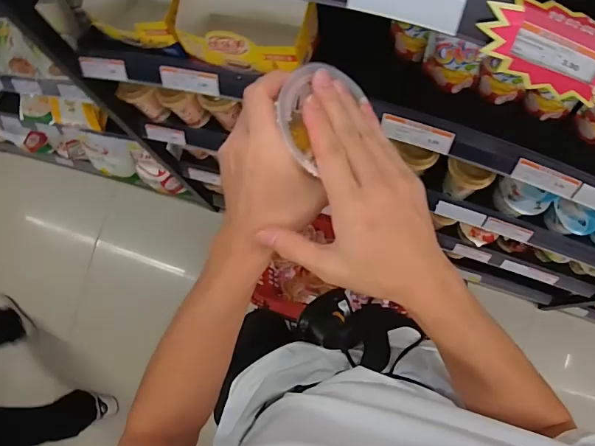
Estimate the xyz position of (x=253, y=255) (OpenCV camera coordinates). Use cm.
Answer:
(-3.3, 2.4, 34.4)

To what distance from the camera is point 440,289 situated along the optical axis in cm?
32.6

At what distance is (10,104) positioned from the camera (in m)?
1.085

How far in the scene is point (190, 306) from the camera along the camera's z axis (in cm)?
35.8

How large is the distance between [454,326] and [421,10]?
0.861ft

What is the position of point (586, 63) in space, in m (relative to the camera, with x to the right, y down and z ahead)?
(0.239, -0.145, 0.312)

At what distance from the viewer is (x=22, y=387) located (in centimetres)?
120.1

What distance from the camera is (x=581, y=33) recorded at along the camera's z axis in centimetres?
29.3

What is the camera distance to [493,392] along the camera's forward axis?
1.120ft

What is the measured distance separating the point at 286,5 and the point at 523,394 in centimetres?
60.8

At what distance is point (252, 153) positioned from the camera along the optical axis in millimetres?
310

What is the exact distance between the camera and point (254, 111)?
0.304m

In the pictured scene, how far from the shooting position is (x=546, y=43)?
316 millimetres

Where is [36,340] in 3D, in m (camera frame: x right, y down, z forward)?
(-0.918, 0.373, 1.345)
